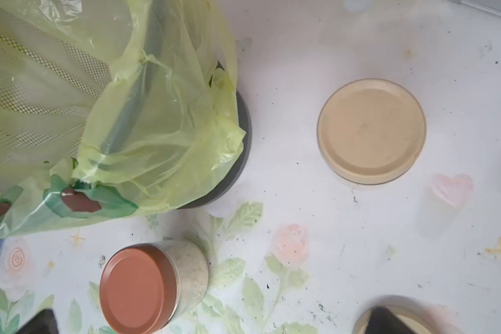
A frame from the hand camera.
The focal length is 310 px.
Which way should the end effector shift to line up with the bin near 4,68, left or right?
Left

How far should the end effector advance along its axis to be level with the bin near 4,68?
~250 mm

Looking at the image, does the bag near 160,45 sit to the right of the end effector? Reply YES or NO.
NO

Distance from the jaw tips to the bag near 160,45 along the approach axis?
~106 mm

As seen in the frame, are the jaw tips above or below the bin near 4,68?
Below

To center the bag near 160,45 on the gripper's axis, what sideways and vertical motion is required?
Left: 29 mm / up: 57 mm

